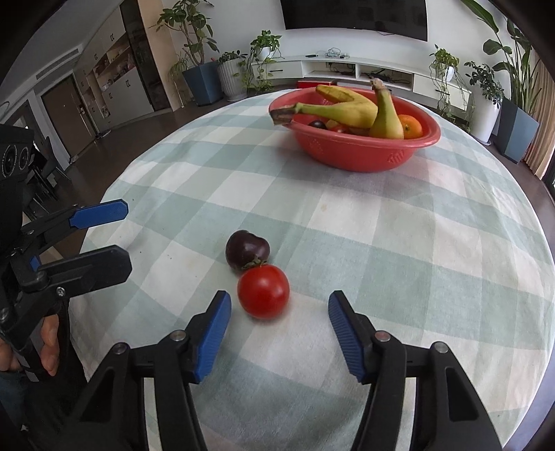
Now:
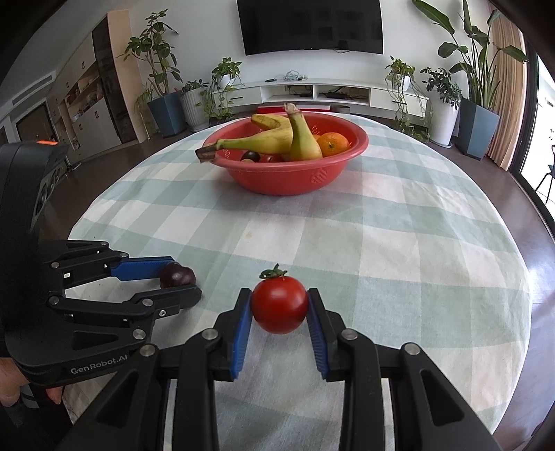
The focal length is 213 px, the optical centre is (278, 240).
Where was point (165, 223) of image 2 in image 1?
[221, 187]
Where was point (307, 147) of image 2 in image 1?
[392, 125]
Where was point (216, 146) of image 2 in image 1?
[294, 109]
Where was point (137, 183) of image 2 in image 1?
[183, 145]
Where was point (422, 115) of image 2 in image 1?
[464, 108]
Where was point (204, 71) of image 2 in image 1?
[240, 43]
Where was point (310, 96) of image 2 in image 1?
[353, 75]
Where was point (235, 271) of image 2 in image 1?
[312, 245]
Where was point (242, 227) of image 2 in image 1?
[316, 199]
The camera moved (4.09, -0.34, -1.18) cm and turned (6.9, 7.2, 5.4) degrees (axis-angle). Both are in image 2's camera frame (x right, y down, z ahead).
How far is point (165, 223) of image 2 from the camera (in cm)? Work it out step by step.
In image 1: (221, 187)
Lens distortion: too large to triangulate
Estimated depth ≈ 22.2 cm
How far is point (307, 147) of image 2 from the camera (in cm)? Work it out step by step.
In image 1: (392, 125)
Lens distortion: too large to triangulate
Estimated depth ≈ 16.8 cm
